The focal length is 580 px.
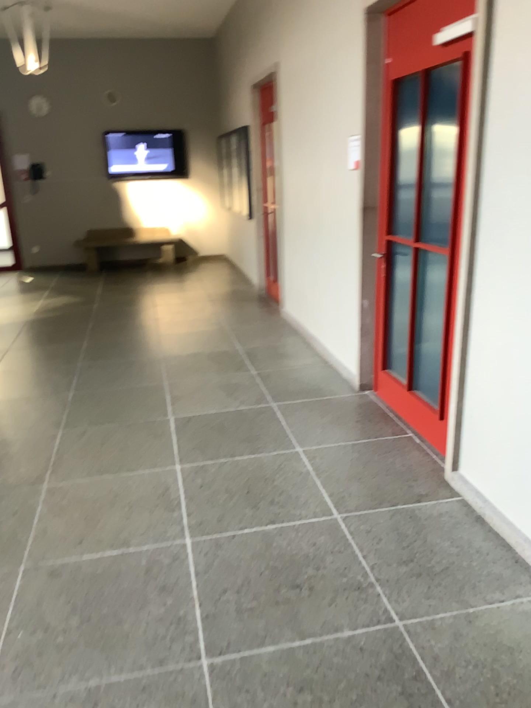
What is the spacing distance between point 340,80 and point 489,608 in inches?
131

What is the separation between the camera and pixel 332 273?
174 inches

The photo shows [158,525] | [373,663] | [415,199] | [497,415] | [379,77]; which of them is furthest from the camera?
[415,199]

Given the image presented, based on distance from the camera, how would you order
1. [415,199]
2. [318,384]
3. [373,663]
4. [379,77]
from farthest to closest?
[318,384] → [415,199] → [379,77] → [373,663]

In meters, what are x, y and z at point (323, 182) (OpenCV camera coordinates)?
(0.43, -1.29, 4.44)

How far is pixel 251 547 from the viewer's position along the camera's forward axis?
8.25 feet

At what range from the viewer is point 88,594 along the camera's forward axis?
7.46 feet

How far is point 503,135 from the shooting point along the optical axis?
2.26 metres

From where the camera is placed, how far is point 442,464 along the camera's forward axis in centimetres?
307

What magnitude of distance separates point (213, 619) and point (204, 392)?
88.2 inches

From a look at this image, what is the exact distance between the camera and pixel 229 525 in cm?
267

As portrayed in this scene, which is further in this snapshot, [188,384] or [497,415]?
[188,384]

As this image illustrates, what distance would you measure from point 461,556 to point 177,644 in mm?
1189

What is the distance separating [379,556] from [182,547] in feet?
2.75

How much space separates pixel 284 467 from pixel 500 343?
132cm

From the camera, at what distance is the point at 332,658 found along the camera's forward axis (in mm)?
1938

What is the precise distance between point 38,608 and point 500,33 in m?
2.82

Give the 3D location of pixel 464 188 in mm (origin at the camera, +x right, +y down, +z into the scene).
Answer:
(867, -718, 2562)

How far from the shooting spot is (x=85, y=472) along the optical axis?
10.4ft

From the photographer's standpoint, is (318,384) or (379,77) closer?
(379,77)

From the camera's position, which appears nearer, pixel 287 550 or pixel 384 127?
pixel 287 550

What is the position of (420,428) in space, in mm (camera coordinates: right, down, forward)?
(875, 437, 3328)

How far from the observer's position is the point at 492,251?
7.92ft
